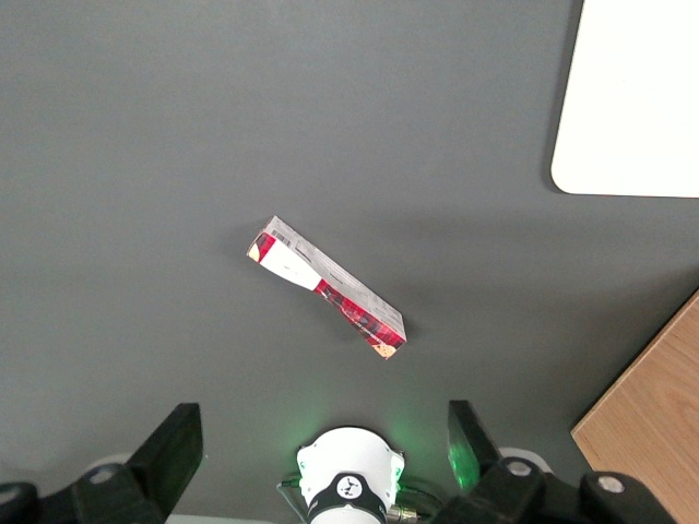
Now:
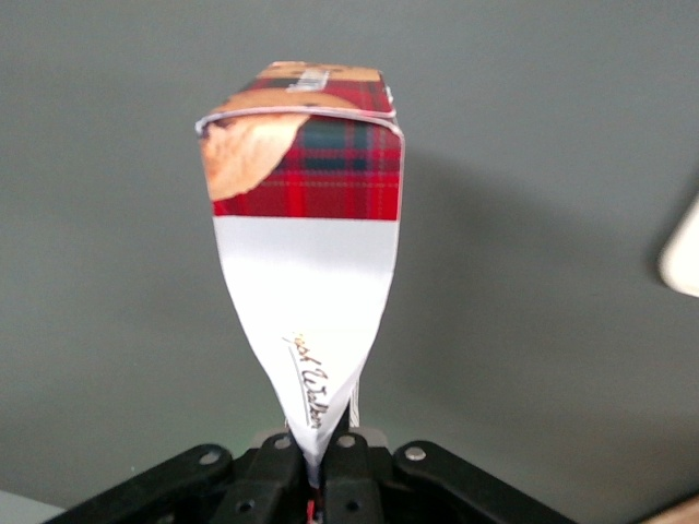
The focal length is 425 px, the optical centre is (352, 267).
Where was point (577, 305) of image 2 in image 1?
[507, 220]
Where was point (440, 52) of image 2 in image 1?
[363, 69]
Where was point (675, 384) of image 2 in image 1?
[597, 263]
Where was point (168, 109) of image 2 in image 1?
[188, 151]
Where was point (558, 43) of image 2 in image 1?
[436, 45]
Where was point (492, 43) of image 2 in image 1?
[394, 55]
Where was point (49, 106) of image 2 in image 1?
[104, 170]
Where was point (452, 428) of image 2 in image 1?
[449, 344]
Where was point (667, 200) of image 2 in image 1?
[541, 129]
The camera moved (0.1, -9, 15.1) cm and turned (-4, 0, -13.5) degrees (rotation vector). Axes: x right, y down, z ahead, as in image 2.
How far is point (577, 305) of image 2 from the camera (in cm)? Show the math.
Match in image 1: (507, 220)
Lens distortion: small
With the camera's turn undone = (507, 220) rotated by (4, 0, 13.5) degrees = (518, 228)
Parallax in y = 228 − 305 = -77 px
Pixels from centre = 228 − 267 = -39 px
Depth = (focal length × move down − pixels from centre × move ahead) ÷ parallax = (425 × (-9) − (-39) × 15.1) ÷ (-77) = (-3825 − (-588.9)) ÷ (-77) = -3236.1 ÷ (-77) = 42.0 cm
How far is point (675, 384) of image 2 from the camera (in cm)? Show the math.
Match in image 1: (597, 263)
Lens distortion: small
With the camera's turn undone = (597, 263) rotated by (4, 0, 13.5) degrees = (594, 291)
Parallax in y = 291 − 384 = -93 px
Pixels from centre = 291 − 267 = 24 px
Depth = (focal length × move down − pixels from centre × move ahead) ÷ parallax = (425 × (-9) − 24 × 15.1) ÷ (-93) = (-3825 − 362.4) ÷ (-93) = -4187.4 ÷ (-93) = 45.0 cm
